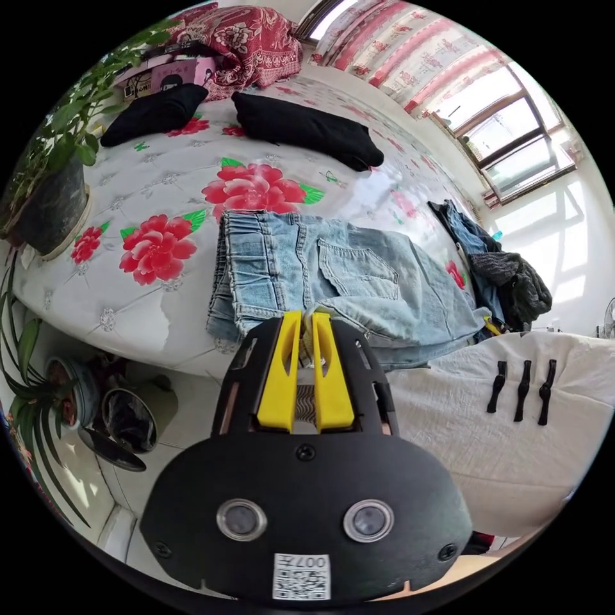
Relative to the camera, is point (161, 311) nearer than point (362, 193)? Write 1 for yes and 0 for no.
1
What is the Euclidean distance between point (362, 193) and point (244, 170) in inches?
Around 12.2 inches.
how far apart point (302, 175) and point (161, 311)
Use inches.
15.1 inches or so.
